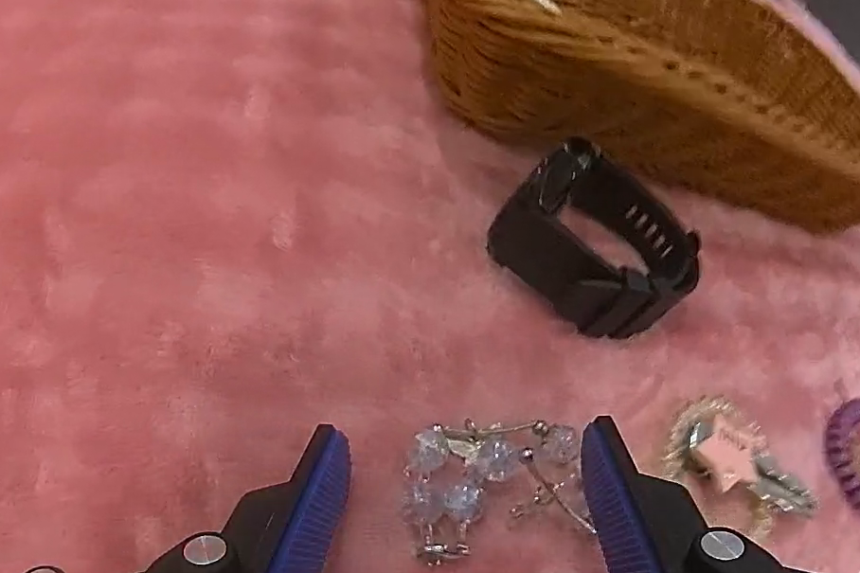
Vertical direction only, in the image: which way is the brown wicker basket seen at (566, 26) from the black watch seen at (609, 299), up or down? -> Up
I need to know whether the black watch seen at (609, 299) is narrow enough for fingers that open to 10 cm. Is it? -> Yes
